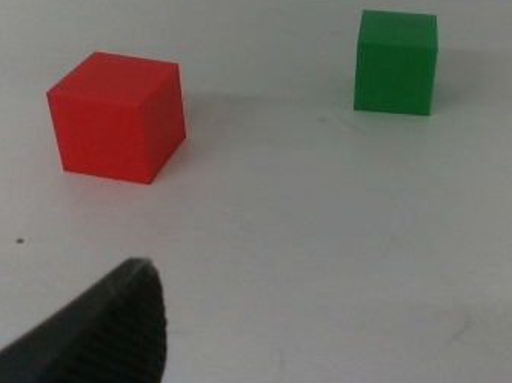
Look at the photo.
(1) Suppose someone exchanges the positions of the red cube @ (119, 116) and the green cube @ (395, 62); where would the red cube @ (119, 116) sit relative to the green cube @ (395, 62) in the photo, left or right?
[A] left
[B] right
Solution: [B]
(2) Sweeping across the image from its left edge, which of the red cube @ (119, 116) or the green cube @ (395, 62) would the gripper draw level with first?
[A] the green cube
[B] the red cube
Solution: [B]
